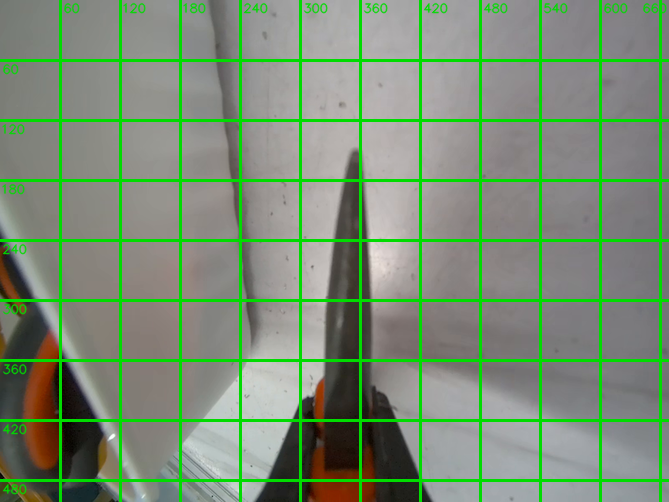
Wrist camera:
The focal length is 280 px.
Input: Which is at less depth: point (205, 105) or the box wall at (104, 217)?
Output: box wall at (104, 217)
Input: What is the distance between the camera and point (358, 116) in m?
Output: 0.078
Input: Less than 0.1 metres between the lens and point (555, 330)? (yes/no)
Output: yes
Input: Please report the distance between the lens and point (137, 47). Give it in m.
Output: 0.066
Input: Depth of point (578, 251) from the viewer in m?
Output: 0.065
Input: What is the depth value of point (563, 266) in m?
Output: 0.068
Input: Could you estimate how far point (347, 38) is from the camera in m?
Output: 0.072
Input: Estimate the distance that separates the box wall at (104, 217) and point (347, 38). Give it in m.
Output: 0.071
